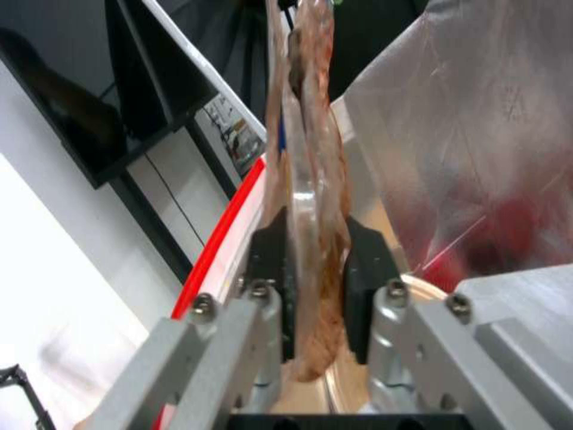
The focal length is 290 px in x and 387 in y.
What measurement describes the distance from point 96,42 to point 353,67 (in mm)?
719

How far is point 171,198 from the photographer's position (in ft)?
3.458

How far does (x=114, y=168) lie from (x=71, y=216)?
170mm

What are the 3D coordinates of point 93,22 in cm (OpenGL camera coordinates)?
(-53.1, 39.6, -78.4)

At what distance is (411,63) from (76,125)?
28.49 inches

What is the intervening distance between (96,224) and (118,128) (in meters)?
0.212

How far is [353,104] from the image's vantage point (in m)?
0.246

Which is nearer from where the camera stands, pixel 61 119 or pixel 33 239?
pixel 61 119

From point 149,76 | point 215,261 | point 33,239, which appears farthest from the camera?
point 149,76

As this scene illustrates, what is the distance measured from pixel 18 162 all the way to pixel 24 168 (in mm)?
14

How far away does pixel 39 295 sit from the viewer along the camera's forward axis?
2.626ft

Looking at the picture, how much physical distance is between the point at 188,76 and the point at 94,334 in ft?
2.366

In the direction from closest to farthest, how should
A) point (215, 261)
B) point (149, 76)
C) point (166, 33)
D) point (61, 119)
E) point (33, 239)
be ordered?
point (215, 261)
point (61, 119)
point (33, 239)
point (149, 76)
point (166, 33)

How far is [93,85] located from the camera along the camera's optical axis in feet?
2.373

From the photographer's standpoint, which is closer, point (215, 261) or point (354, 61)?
point (215, 261)

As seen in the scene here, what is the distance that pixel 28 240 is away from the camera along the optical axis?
73.4cm

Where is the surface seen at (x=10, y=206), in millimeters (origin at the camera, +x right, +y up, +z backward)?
(-677, 17, -702)

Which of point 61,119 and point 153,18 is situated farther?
point 153,18

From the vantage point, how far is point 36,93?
0.605 m

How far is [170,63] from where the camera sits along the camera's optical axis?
3.320ft

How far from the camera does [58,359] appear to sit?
89.9cm

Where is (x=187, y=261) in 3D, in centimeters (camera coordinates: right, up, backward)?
(-31.5, -10.8, -90.6)

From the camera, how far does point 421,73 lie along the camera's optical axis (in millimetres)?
235
